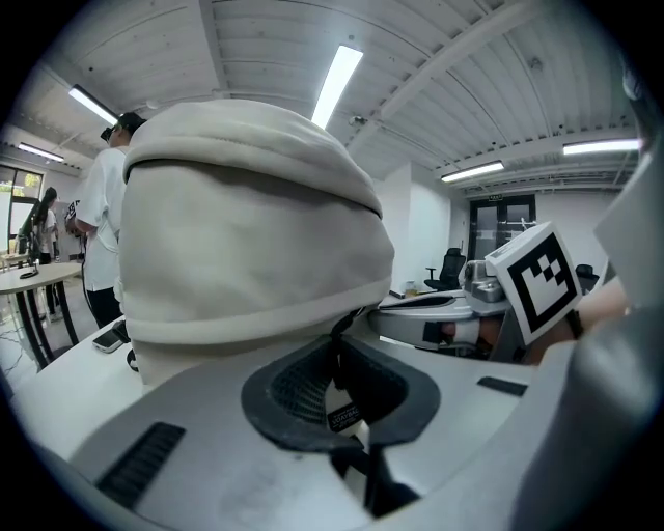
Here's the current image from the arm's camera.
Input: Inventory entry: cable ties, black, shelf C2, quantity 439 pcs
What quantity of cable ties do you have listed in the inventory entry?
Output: The entry lists 439 pcs of cable ties.
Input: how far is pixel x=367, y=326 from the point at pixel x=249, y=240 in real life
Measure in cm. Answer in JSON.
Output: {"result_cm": 14.0}
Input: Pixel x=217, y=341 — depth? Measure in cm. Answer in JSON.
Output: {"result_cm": 9.8}
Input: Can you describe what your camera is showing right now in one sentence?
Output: A large cream-coloured, soft-looking object fills the view in front of my gripper, with people, tables and a white-ceilinged room behind it.
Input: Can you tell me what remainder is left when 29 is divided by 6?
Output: Dividing 29 by 6 leaves a remainder of 5.
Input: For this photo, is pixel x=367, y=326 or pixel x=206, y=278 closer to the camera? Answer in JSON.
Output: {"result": "pixel x=206, y=278"}
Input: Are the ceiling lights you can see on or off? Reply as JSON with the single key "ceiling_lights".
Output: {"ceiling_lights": "on"}
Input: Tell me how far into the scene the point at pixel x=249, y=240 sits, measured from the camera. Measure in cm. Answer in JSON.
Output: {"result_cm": 10.5}
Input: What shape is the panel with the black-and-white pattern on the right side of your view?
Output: Roughly square
